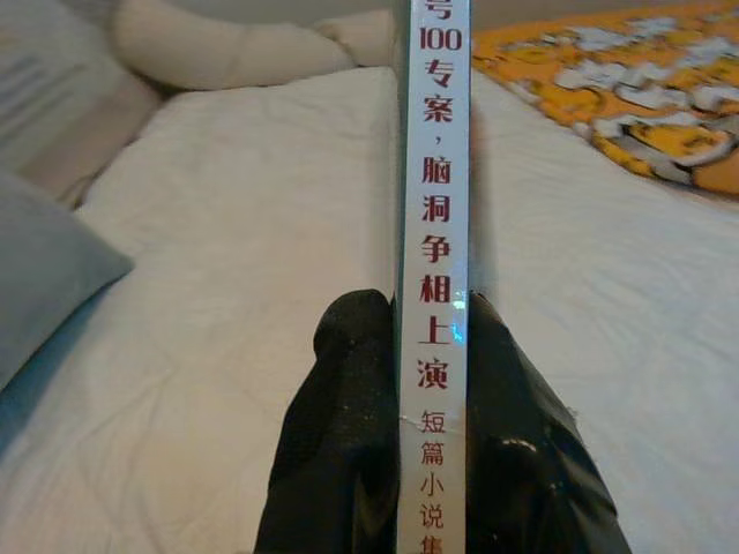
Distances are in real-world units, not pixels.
Kindly provide the distance between the spot at (171,207) and the spot at (183,102). Reply in plain English. Answer: roughly 46.9 centimeters
Check whether the distance from the camera to the spot at (171,207) exceeds 100 centimeters. Answer: No.
How far off is the spot at (183,102) from whoever took this picture? Reply in plain English. Answer: It's 96.7 centimeters away.
So how far is the spot at (616,111) from the spot at (207,173)? Reply in plain English. Answer: Estimated: 60.4 centimeters.
